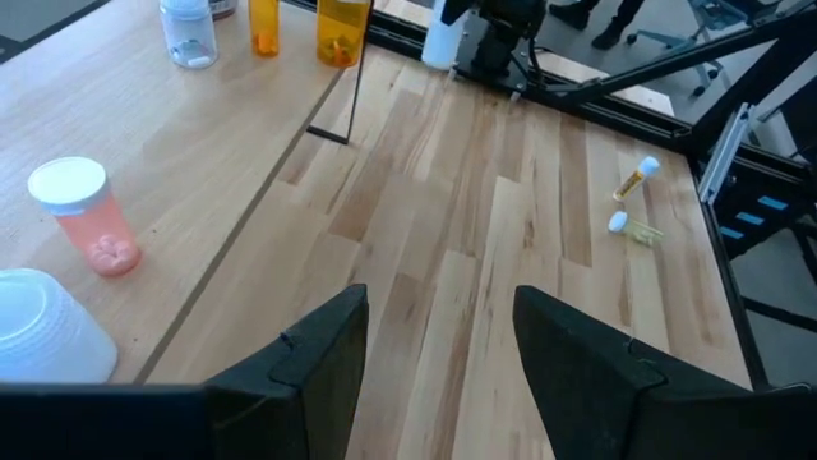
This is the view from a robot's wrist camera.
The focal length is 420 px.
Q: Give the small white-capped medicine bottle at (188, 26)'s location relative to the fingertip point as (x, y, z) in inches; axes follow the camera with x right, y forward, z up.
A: -6.8, 7.4, 6.7
